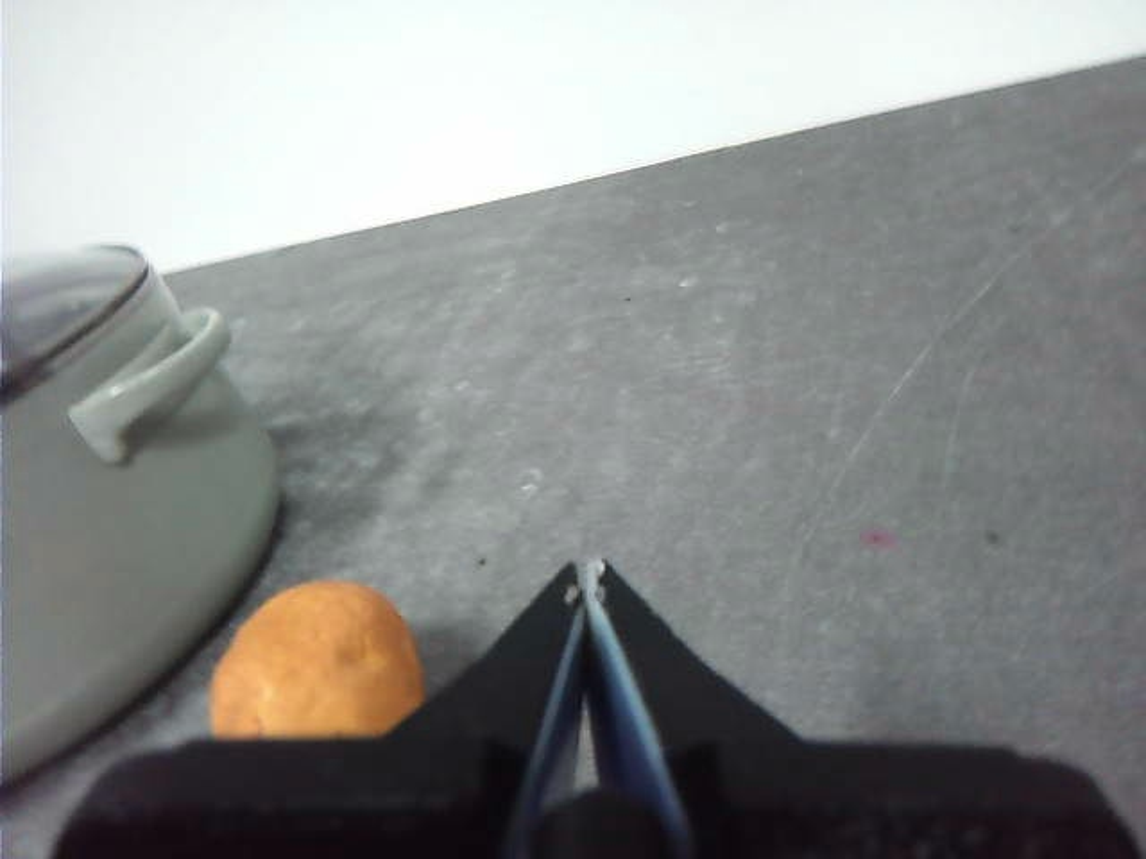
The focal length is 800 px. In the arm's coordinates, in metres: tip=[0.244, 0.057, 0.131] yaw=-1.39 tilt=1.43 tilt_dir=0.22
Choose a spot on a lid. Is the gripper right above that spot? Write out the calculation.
Lid: at (58, 296)
Spot straight below the gripper: below the picture
Offset right in the picture ≈ -0.272 m
Offset up in the picture ≈ 0.284 m
Picture right, in the arm's axes = (cos(yaw), sin(yaw)) = (cos(-1.39), sin(-1.39)) = (0.180, -0.984)
Picture up, in the arm's axes = (-sin(yaw), cos(yaw)) = (0.984, 0.180)
Move = offset right * picture right + offset up * picture up = -0.272 * (0.180, -0.984) + 0.284 * (0.984, 0.180) = (0.230, 0.319) m
Goal = tip + move = (0.244, 0.057) + (0.230, 0.319) = (0.474, 0.376) m
Distance to move = sqrt(0.230^2 + 0.319^2) = 0.393 m
Lined up (within 0.02 m)? 0.393 >= 0.02, so no
